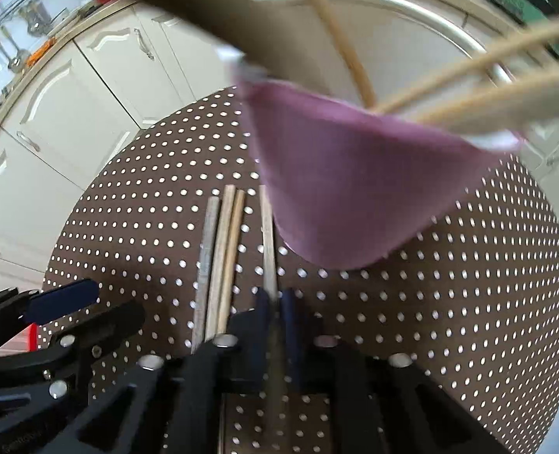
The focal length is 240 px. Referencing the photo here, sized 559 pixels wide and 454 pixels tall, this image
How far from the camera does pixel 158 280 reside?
4.69 inches

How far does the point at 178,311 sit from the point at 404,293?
116mm

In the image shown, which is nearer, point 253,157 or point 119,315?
point 119,315

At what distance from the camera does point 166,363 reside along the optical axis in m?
0.06

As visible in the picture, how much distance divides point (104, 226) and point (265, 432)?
0.535ft

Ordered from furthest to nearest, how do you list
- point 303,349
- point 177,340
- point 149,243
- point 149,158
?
point 149,158 > point 149,243 > point 177,340 > point 303,349

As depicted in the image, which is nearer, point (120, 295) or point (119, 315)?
point (119, 315)

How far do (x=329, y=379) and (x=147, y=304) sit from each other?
0.10 m

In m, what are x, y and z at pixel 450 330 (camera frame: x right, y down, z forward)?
(0.091, 0.053, 0.094)

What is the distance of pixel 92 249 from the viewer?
13.1cm

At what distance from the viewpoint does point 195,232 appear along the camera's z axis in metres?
0.13

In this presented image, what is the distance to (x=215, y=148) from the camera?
5.68 inches

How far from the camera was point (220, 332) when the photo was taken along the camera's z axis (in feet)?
0.34

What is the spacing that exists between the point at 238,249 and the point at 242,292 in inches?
0.85

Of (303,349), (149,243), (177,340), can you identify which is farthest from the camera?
(149,243)

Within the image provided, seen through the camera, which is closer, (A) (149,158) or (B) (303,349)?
(B) (303,349)

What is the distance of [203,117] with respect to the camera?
156 mm

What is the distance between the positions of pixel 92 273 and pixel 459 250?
0.755 ft

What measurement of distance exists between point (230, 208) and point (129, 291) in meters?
0.08

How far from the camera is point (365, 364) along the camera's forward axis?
0.06m

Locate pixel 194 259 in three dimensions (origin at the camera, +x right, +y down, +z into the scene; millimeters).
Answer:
(-45, 17, 121)

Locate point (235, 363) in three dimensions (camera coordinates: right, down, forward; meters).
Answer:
(-0.014, 0.044, 0.068)

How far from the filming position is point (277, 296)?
11.0cm
